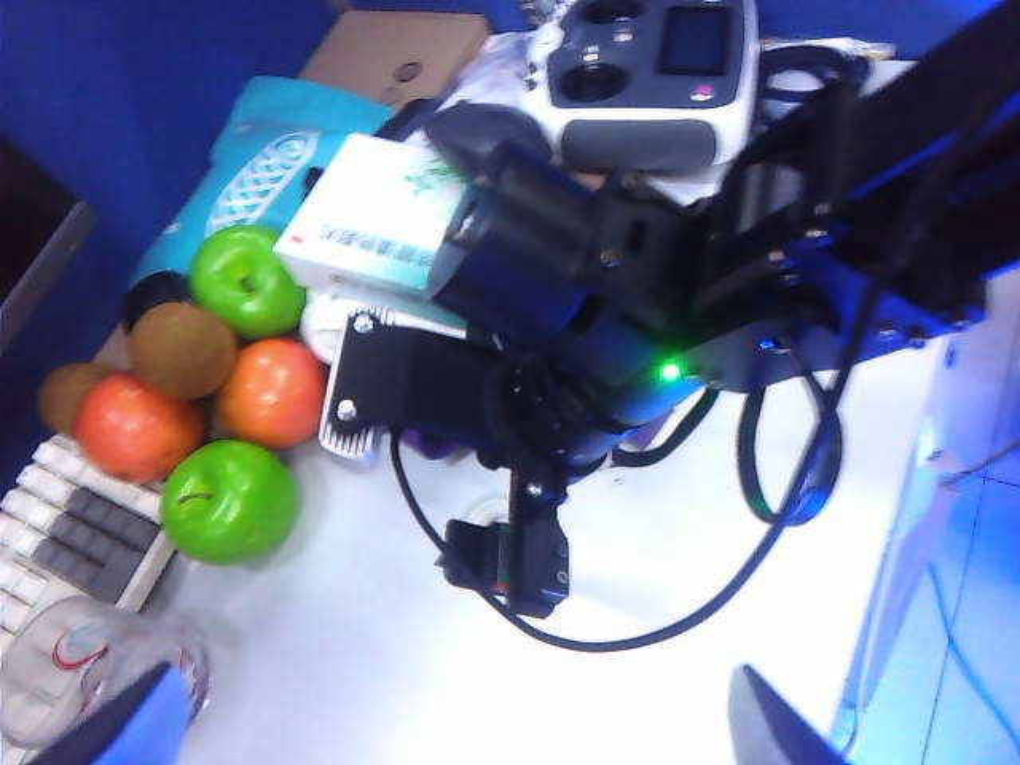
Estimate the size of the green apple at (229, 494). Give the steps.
Real span: about 7.7 cm
Edges: (229, 440), (229, 563)
Span in pixels = 563 - 440 = 123 px
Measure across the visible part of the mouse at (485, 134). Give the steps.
Real span: about 6.6 cm
Edges: (434, 146), (537, 124)
Span in pixels = sqrt((537 - 434)^2 + (146 - 124)^2) = 105 px
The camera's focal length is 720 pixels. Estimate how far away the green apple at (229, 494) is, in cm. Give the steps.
Distance from the camera = focal length * real span / span in pixels = 720 * 7.7 / 123 = 45.1 cm
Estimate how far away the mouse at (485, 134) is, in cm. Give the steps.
Distance from the camera = focal length * real span / span in pixels = 720 * 6.6 / 105 = 45.3 cm
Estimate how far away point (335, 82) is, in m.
0.691
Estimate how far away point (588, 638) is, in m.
0.407
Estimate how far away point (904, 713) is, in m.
0.971
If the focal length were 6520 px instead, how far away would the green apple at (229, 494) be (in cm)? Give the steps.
Distance from the camera = focal length * real span / span in pixels = 6520 * 7.7 / 123 = 408.2 cm
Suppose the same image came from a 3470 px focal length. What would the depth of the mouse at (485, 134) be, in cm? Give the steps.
Distance from the camera = focal length * real span / span in pixels = 3470 * 6.6 / 105 = 218.1 cm
